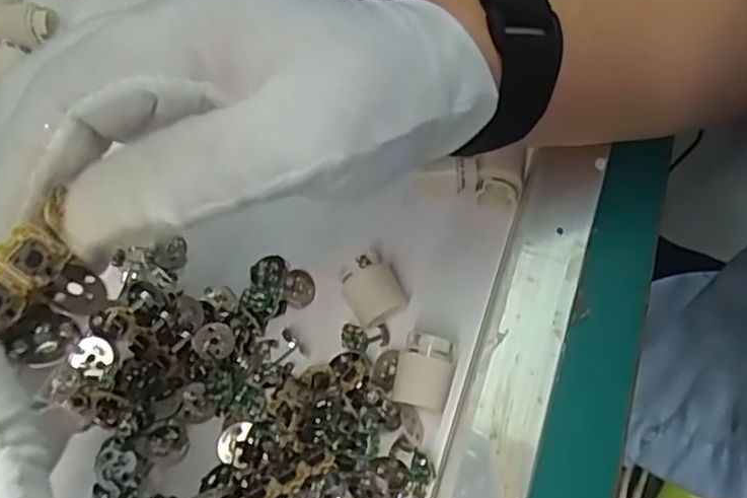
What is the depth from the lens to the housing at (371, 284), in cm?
26.8
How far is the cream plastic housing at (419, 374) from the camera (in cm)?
25.3
